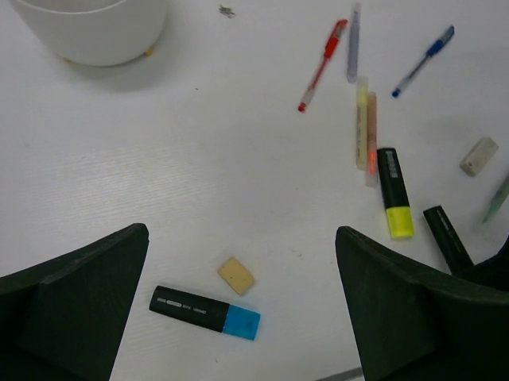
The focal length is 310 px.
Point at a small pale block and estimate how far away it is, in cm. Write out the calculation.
Location: (232, 271)
Opposite edges: (225, 264), (248, 288)
Size in pixels = √((248 - 225)² + (288 - 264)²) = 33 px
Actual size ≈ 3.3 cm
Distance = focal length × actual size / size in pixels = 310 × 3.3 / 33 = 31.0 cm
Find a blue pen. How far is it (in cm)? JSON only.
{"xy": [442, 41], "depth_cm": 41.4}
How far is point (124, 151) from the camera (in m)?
0.33
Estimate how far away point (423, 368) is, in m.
0.07
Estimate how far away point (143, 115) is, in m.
0.34
